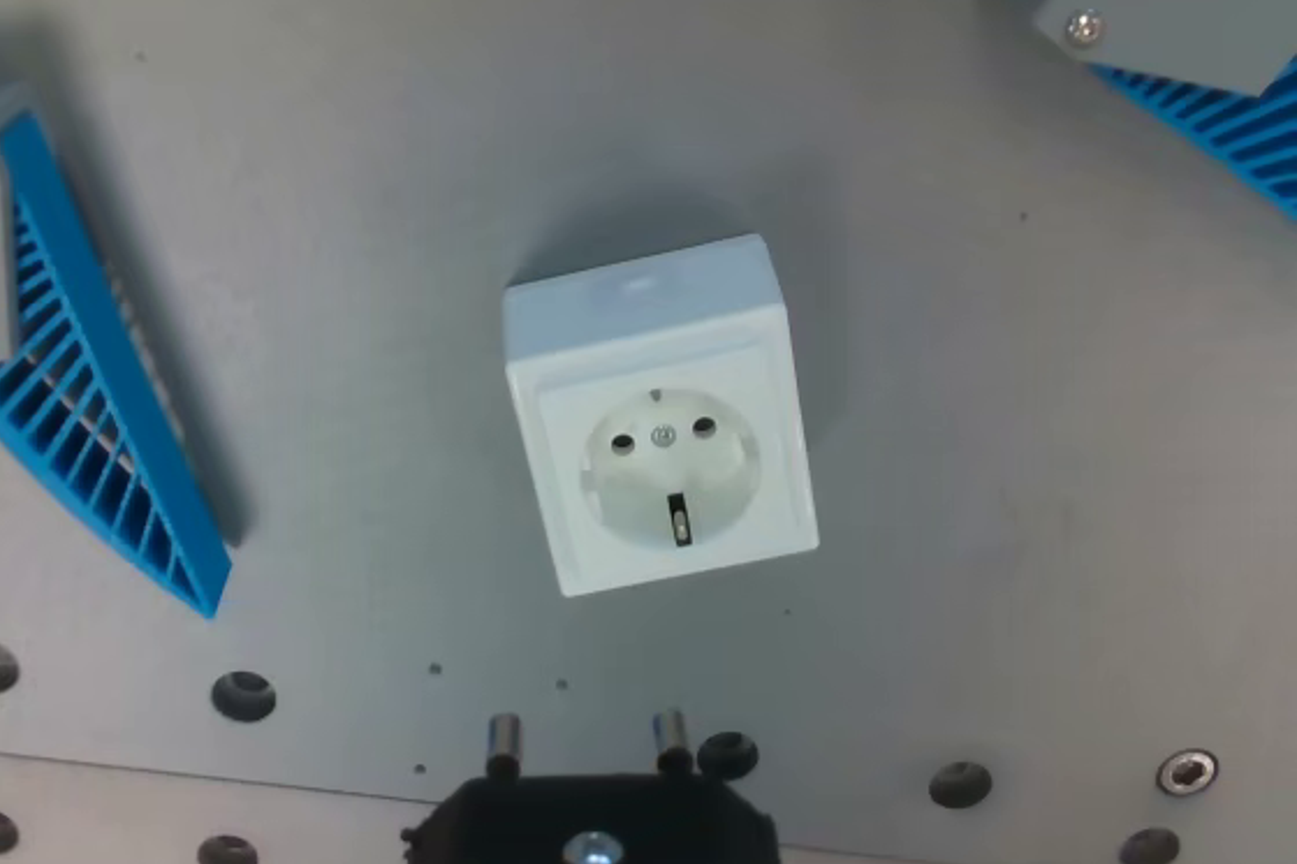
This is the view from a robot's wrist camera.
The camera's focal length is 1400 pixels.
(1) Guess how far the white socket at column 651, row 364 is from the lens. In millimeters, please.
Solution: 294 mm
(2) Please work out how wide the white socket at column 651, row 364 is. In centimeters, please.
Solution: 6.0 cm
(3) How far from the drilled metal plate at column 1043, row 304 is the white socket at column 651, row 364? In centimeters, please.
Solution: 11.1 cm
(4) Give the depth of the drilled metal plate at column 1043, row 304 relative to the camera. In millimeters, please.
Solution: 343 mm
